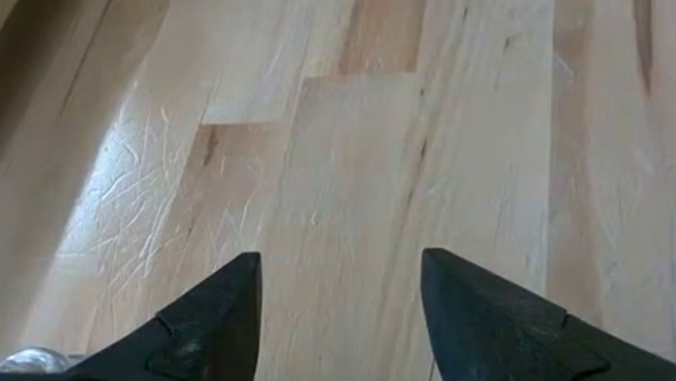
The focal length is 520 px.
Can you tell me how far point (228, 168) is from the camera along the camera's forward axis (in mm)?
196

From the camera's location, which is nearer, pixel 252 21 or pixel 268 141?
pixel 268 141

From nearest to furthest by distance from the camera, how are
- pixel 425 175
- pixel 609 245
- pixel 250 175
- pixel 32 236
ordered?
pixel 609 245
pixel 425 175
pixel 250 175
pixel 32 236

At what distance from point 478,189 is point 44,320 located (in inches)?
6.52

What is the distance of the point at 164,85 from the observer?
228 millimetres

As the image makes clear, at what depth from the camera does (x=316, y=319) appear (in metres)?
0.16

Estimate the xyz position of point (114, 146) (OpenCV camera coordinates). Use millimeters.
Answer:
(-99, -20, 221)

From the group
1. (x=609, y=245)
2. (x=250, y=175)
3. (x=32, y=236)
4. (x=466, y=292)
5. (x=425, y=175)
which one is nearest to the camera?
(x=466, y=292)

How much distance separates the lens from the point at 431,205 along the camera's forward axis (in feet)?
0.54

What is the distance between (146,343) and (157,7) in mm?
234

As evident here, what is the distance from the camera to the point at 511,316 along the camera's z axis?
0.248 ft

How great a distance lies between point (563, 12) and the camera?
0.18 m

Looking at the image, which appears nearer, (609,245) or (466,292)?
(466,292)

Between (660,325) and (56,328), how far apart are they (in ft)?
0.63

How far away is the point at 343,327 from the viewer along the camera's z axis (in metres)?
0.15

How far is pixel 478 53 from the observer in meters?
0.18

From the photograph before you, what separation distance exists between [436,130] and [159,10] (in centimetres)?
16.4

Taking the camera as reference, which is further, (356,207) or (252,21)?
(252,21)

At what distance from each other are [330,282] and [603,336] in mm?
100

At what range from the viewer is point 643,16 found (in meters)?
0.17

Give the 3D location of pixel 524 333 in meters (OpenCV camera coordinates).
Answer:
(0.024, 0.019, 0.070)

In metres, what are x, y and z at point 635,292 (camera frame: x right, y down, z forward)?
(0.074, 0.025, 0.137)

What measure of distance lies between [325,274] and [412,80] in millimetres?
76
